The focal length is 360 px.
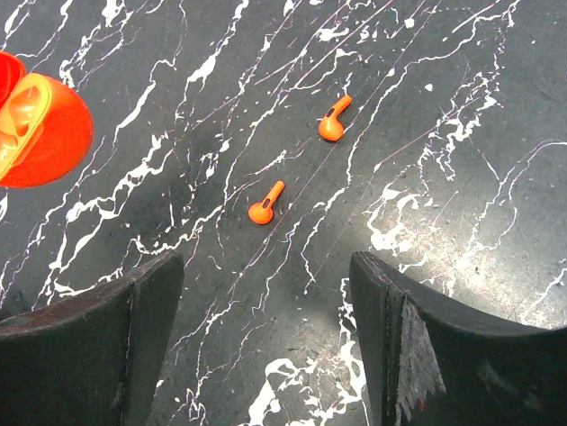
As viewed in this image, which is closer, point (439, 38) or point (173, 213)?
point (439, 38)

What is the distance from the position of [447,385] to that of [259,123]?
22.3cm

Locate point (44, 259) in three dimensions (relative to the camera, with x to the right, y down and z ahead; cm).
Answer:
(-20.7, 4.1, 30.4)

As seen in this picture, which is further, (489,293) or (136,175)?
(136,175)

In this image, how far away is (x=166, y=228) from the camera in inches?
10.69

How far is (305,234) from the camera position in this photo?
0.238m

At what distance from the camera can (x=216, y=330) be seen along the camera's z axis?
24.8 cm

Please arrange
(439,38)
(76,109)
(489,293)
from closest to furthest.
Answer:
(76,109) → (489,293) → (439,38)

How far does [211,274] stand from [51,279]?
0.153m

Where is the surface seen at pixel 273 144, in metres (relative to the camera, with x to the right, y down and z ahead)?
(-0.007, -0.049, 0.255)

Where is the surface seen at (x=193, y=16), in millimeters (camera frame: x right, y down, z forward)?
(-75, -162, 293)

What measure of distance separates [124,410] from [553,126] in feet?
0.821

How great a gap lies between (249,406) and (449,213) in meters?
0.180

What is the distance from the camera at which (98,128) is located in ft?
1.005

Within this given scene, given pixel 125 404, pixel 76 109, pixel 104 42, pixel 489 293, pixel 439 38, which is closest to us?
pixel 125 404

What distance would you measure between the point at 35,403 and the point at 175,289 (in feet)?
0.257

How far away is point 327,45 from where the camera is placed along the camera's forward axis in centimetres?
25.3

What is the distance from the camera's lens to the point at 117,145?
29.7 cm

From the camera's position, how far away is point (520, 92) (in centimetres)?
21.2

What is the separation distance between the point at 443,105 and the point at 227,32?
0.173 m

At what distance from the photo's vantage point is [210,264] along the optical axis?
0.841 feet

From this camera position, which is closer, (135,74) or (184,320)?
(184,320)

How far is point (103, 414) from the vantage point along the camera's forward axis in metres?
0.081
